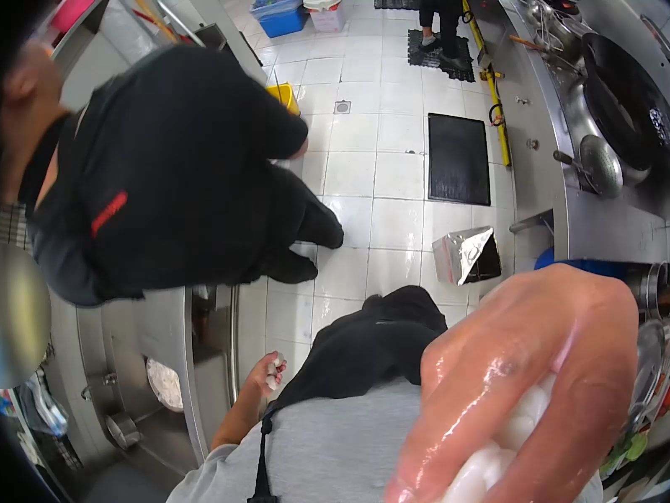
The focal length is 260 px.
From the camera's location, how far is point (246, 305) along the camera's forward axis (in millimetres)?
1508

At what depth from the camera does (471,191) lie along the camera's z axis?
4.386 feet

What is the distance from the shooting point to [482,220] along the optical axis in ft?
4.297

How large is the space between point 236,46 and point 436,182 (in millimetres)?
1448

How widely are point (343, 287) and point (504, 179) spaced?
1175mm

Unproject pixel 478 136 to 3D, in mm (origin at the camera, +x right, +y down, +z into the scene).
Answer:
(897, -735, 1327)

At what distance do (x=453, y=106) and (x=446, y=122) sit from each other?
0.148m

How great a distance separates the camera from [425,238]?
4.491 ft

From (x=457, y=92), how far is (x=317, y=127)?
0.995 meters

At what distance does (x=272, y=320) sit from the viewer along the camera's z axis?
1.477m

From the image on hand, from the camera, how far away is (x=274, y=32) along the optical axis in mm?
1509

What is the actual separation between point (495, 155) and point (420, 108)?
0.573 meters

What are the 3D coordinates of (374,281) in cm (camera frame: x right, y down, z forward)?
(21.4, 16.4, 137.6)

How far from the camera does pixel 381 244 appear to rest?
55.74 inches

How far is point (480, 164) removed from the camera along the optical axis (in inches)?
52.02

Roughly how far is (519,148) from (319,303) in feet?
4.339

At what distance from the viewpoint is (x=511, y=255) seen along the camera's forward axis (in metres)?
1.274

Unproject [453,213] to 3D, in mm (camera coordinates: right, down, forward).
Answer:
(670, -213, 1338)
